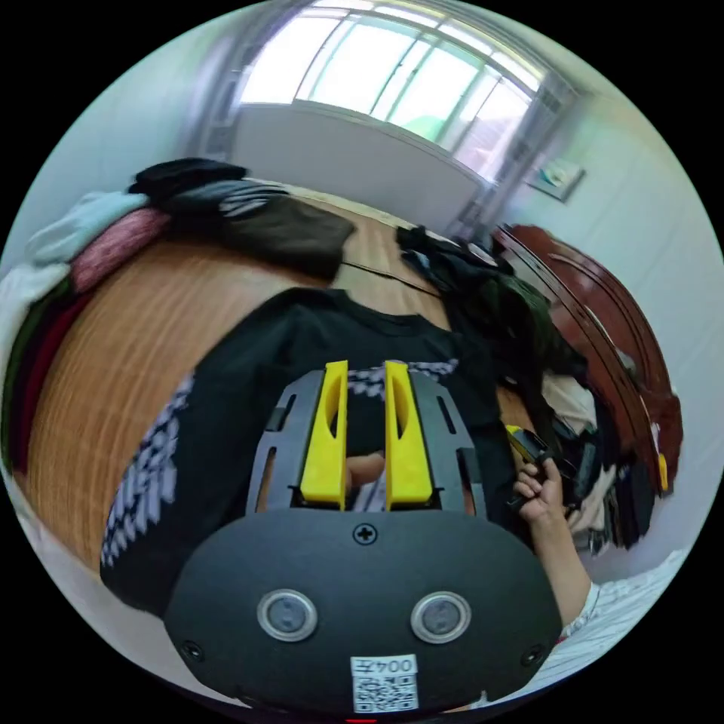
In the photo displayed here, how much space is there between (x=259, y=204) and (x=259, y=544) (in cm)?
74.3

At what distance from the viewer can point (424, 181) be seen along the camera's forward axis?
1620mm

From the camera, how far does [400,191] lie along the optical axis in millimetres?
1728

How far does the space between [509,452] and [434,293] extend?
1.857 ft

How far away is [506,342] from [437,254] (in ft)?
1.428

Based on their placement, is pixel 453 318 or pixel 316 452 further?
pixel 453 318

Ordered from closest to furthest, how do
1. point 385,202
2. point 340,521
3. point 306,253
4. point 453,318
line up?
1. point 340,521
2. point 306,253
3. point 453,318
4. point 385,202

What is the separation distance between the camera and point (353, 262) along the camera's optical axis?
639 mm

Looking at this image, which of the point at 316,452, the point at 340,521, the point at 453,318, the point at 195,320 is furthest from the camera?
the point at 453,318

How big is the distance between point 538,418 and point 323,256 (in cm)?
80.4

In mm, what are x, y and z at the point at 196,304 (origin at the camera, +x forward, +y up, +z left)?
(345, 134, 346)

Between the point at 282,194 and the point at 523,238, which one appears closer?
the point at 282,194

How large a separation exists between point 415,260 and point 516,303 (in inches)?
16.46

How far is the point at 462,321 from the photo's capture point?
658 mm

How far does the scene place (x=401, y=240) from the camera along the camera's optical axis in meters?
0.898

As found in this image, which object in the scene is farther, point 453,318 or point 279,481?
point 453,318

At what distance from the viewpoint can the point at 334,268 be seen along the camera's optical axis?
0.520m

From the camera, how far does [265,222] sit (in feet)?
1.587

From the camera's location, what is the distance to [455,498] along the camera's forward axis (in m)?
0.058

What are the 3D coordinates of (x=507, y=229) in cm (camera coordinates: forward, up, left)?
(160.0, 142.9, -146.5)

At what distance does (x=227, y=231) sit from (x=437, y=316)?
672mm

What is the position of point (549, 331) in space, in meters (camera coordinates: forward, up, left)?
(0.523, 0.122, -0.592)

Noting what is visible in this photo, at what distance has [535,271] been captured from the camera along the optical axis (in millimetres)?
1272
